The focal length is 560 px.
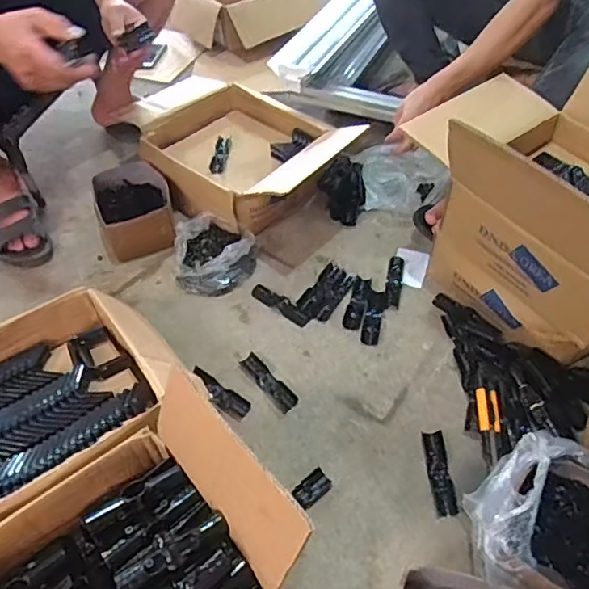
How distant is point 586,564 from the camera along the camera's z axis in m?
0.718

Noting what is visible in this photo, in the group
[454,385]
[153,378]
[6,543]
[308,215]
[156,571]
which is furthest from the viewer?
[308,215]

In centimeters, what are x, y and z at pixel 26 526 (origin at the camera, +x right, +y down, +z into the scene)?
(-34.0, 29.4, 70.5)

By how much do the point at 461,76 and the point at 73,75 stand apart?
27.65 inches

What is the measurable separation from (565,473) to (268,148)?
860 millimetres

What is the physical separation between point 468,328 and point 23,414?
752mm

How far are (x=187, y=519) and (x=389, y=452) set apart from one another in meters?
0.343

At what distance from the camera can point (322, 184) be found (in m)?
1.251

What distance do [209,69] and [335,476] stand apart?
4.333 feet

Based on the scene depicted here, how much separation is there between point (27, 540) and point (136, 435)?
18.3cm

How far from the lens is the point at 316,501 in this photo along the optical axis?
2.718ft

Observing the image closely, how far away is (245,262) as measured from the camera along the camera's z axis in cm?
111.1

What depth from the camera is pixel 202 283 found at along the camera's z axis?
42.92 inches

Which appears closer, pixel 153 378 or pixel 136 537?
pixel 136 537

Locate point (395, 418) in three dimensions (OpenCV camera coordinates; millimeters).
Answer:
(163, 201, 901)

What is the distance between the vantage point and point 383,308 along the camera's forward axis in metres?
1.045

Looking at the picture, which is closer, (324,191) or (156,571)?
(156,571)

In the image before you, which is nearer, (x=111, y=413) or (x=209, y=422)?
(x=209, y=422)

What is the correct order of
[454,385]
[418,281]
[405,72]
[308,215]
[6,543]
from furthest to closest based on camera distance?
[405,72] → [308,215] → [418,281] → [454,385] → [6,543]

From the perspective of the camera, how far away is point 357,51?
4.554 ft

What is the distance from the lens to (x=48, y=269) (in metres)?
1.166

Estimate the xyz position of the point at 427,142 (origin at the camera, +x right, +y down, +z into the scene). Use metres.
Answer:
(0.221, -0.252, 0.927)

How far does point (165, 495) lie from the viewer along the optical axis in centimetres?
71.0
